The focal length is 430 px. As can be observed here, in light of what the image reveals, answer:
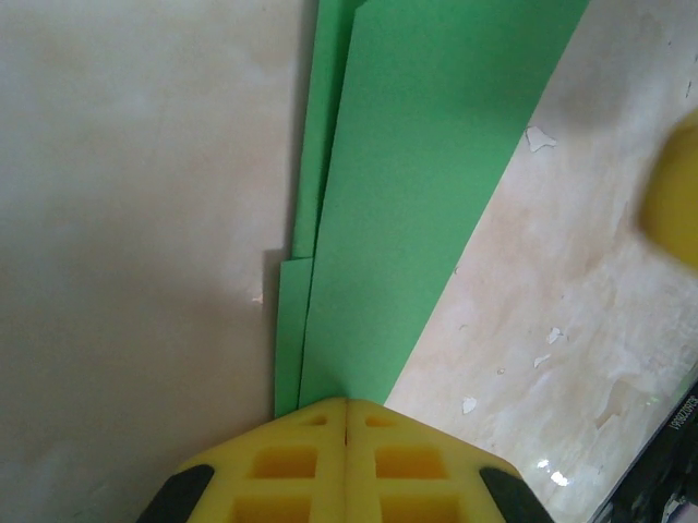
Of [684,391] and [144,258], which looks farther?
[684,391]

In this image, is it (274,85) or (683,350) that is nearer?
(274,85)

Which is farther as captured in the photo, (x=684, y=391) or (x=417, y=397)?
(x=684, y=391)

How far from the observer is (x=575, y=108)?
0.411 feet

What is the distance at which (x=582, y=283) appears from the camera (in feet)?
0.517

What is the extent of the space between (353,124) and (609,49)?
0.105m

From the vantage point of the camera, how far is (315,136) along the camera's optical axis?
73mm

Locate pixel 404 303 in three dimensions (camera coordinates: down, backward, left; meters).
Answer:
(0.008, -0.095, -0.014)

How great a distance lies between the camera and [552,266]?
139mm

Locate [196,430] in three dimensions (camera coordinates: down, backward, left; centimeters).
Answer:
(2.9, -7.4, 2.5)

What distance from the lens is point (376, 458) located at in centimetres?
7.0

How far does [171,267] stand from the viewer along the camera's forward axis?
0.065 m

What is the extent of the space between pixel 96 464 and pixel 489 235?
0.323 feet

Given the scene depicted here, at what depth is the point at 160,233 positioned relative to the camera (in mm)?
63

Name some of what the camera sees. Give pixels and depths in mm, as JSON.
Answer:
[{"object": "beige marbled table", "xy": [143, 218], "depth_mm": 61}, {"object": "folded green paper", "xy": [425, 185], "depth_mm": 88}]

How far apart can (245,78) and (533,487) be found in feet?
0.617

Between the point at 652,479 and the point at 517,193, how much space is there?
27.8 centimetres

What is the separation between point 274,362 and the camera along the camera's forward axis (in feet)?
0.265
